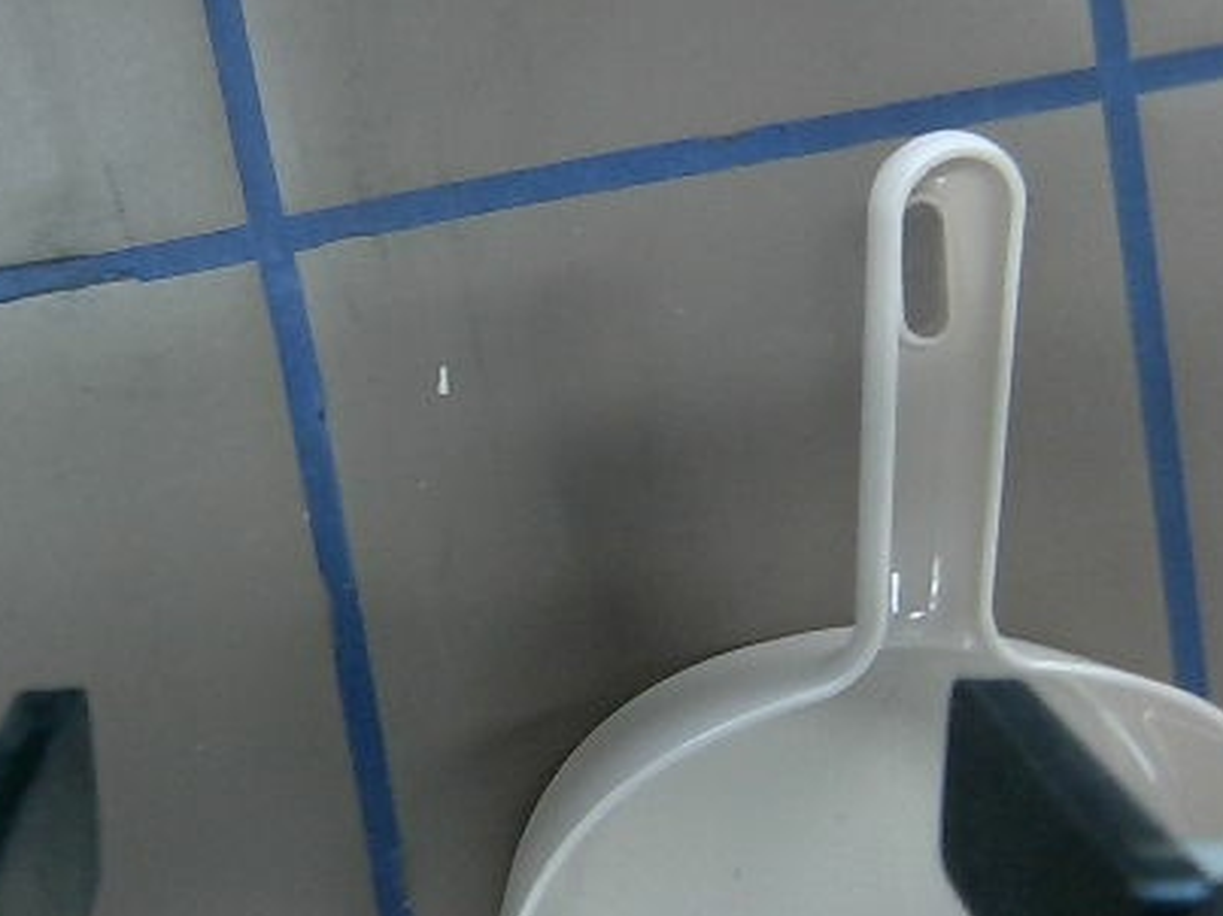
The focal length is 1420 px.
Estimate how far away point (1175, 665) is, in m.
0.411
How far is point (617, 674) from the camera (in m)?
0.403
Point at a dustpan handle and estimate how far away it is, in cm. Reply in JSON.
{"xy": [948, 198], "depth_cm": 39.5}
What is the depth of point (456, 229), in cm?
39.0
